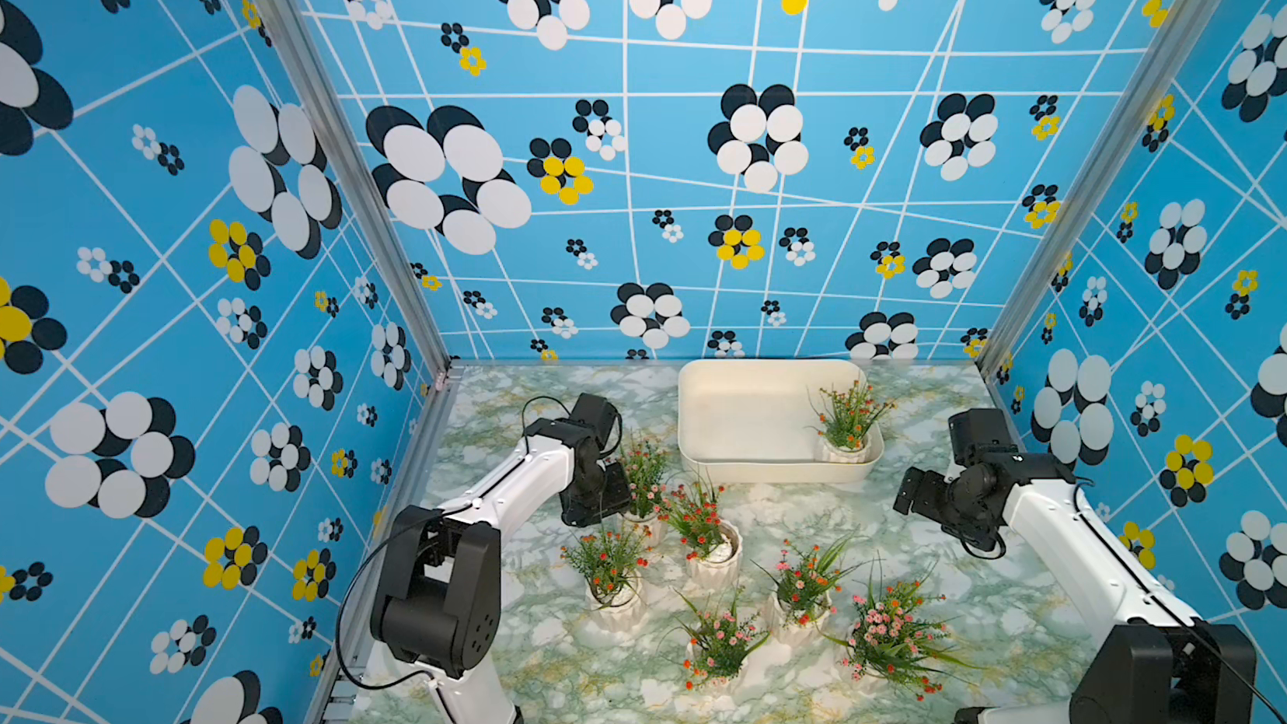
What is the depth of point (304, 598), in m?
0.841
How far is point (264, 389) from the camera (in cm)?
75.3
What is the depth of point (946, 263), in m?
1.083
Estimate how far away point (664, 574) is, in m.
0.934
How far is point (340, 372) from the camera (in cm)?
92.0
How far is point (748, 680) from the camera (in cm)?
82.4
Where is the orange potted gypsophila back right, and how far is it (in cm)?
(846, 416), 99.7 cm
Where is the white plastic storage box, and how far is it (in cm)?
(755, 422), 116.7 cm
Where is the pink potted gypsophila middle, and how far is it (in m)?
(801, 604), 0.783 m
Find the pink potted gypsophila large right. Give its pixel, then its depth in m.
(894, 637), 0.714 m
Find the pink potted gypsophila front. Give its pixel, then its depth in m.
(720, 640), 0.736 m
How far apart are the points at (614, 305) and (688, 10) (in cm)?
52.9
